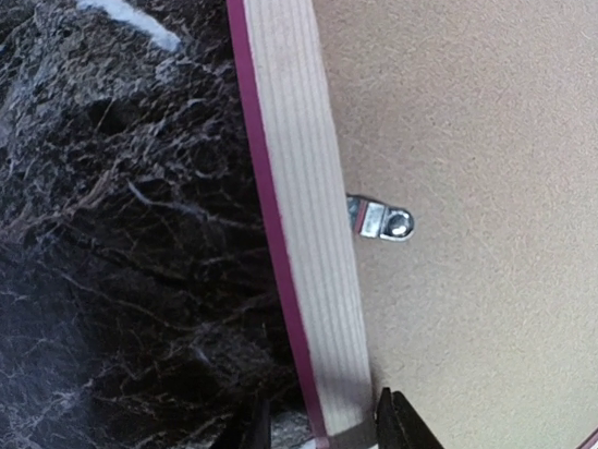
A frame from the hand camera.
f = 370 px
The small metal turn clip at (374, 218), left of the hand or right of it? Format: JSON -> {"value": "right"}
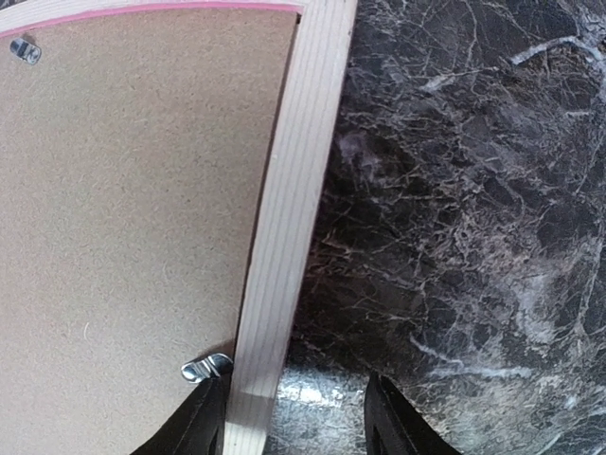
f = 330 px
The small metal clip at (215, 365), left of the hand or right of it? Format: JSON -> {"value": "left"}
